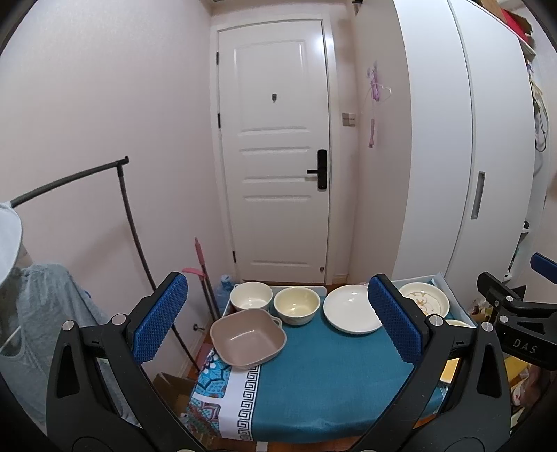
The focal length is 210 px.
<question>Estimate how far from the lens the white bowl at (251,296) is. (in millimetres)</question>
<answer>Approximately 606 millimetres.</answer>
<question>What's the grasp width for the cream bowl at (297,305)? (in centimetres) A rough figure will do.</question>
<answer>roughly 12 centimetres</answer>
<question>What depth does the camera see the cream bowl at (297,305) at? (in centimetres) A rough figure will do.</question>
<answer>57 centimetres, roughly.</answer>
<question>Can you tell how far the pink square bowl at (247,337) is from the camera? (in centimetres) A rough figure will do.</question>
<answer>48 centimetres, roughly.</answer>
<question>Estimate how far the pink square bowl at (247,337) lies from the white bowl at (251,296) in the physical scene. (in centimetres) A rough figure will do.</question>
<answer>Somewhere around 14 centimetres.</answer>
